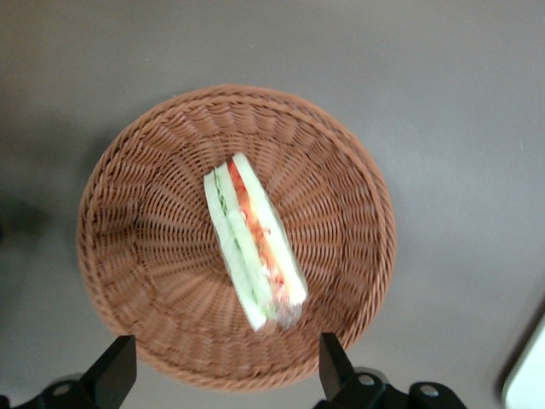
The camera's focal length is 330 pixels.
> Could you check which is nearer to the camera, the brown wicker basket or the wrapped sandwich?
The wrapped sandwich.
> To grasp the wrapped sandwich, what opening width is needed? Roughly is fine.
2 inches.
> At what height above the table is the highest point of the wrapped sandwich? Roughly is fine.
5 inches.
